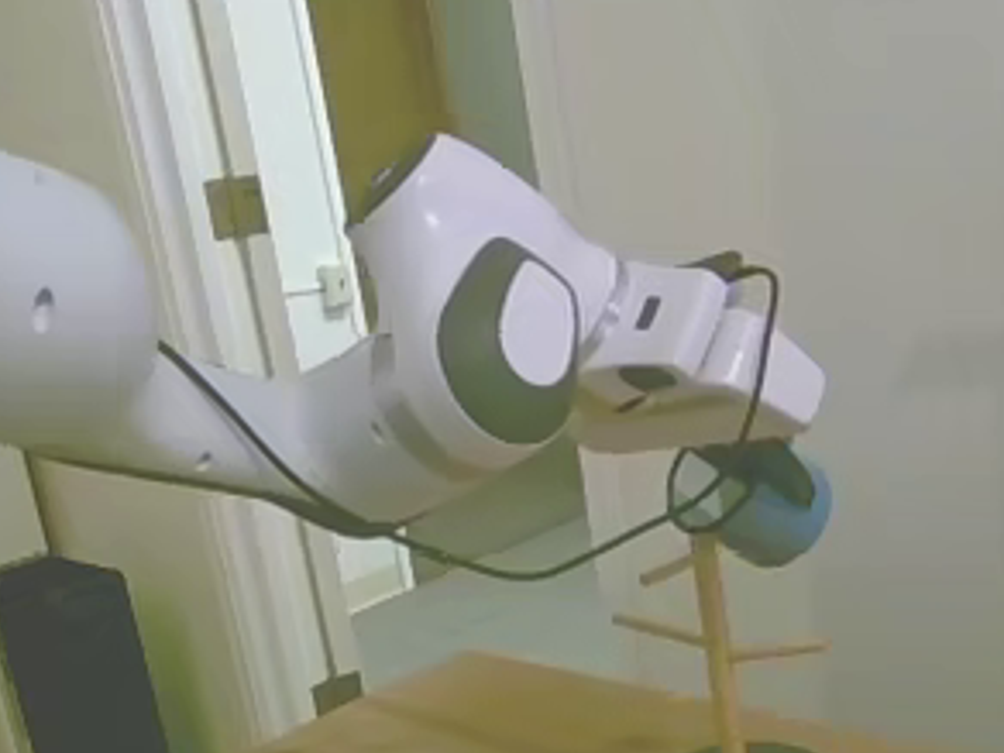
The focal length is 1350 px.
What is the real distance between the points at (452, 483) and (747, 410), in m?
0.179
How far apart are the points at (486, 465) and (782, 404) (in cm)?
17.2
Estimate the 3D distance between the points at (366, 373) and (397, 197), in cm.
8.9
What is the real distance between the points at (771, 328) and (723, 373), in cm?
4.1
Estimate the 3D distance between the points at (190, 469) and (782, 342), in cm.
31.7
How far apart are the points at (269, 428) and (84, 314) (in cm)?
19.5
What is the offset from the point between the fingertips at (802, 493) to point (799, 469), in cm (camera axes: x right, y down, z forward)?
-0.4, -1.6, -1.7
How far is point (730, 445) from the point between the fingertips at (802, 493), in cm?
8.1
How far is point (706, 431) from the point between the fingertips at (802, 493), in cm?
11.1
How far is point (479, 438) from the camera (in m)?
0.650
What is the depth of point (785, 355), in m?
0.745
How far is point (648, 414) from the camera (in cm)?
81.7
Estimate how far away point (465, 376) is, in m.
0.638
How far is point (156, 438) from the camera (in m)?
0.621
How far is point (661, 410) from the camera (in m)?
0.806
